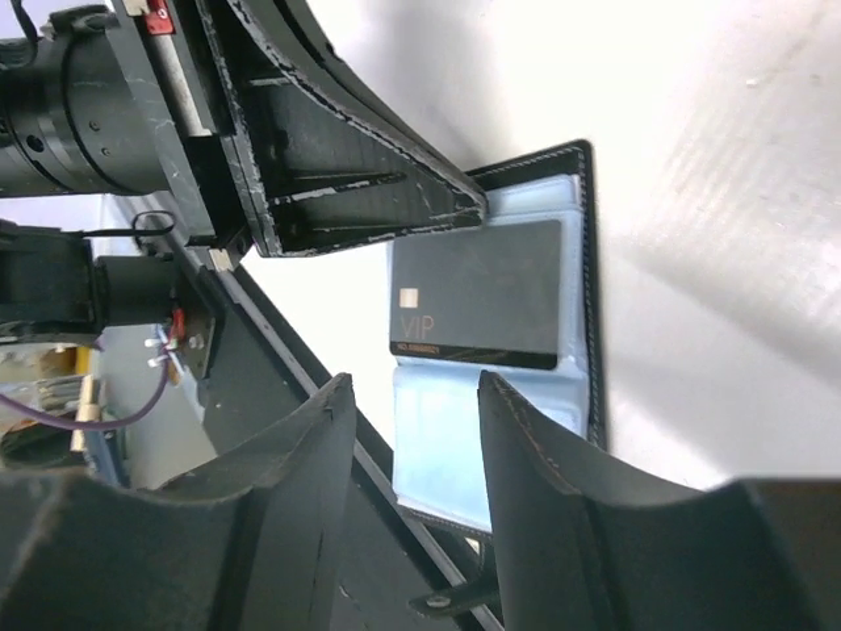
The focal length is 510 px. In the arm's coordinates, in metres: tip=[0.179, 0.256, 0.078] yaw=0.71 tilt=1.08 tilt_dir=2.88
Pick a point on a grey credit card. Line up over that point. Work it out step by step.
Grey credit card: at (477, 292)
Where the gripper would land: (537, 361)
Gap right in the image ≈ -0.028 m
Gap up in the image ≈ 0.026 m
Image right, in the arm's axes = (cos(yaw), sin(yaw)) = (cos(0.71), sin(0.71)) = (0.758, 0.652)
Image up, in the arm's axes = (-sin(yaw), cos(yaw)) = (-0.652, 0.758)
Move = gap right × image right + gap up × image up = -0.028 × (0.758, 0.652) + 0.026 × (-0.652, 0.758) = (-0.038, 0.001) m
Target = tip + move = (0.179, 0.256) + (-0.038, 0.001) = (0.141, 0.257) m
Distance to move = √((-0.038)² + 0.001²) = 0.038 m
Lined up already (within 0.02 m)? 0.038 ≥ 0.02, so no
